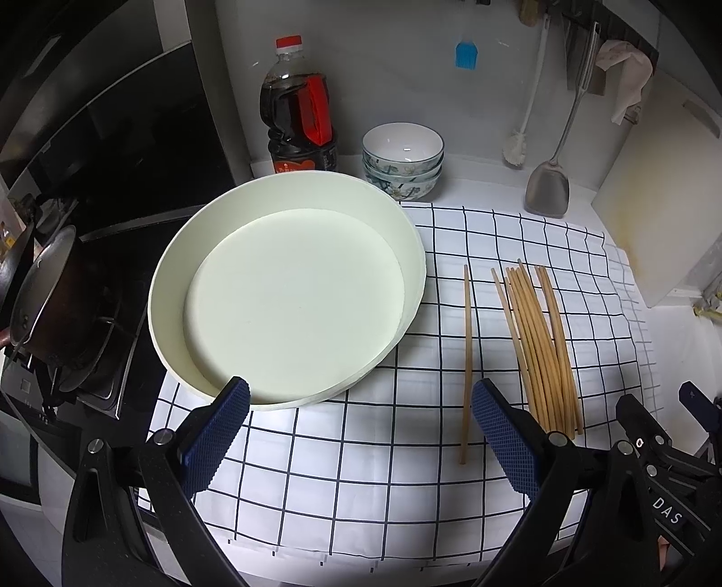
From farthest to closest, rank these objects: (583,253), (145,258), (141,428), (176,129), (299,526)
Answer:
(145,258) > (583,253) > (176,129) > (141,428) > (299,526)

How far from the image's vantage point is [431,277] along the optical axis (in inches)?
13.00

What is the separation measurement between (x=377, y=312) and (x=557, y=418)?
23.7cm

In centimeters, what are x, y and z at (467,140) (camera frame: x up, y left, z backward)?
(27.5, -18.0, -38.8)

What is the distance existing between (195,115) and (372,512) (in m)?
0.51

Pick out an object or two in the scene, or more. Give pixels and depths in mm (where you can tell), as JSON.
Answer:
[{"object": "single chopstick", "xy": [467, 361], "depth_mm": 272}, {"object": "soy sauce bottle", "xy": [298, 109], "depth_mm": 277}, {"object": "round cream tray", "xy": [289, 289], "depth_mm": 295}, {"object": "pot", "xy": [45, 298]}]

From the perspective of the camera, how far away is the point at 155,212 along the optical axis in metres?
0.41

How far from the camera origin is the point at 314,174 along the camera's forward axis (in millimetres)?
323

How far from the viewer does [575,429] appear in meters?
0.22

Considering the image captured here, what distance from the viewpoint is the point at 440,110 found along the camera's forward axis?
0.35 m

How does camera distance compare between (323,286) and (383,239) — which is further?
(383,239)

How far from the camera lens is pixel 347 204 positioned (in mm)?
339

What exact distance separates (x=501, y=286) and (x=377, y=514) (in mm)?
296

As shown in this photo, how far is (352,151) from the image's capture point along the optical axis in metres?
0.42

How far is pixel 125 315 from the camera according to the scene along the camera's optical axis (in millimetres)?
306

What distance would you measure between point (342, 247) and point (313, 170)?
4.78 inches

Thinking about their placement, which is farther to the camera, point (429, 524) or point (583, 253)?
point (583, 253)

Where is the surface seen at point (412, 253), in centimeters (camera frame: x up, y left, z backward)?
(4.7, -5.0, -26.7)
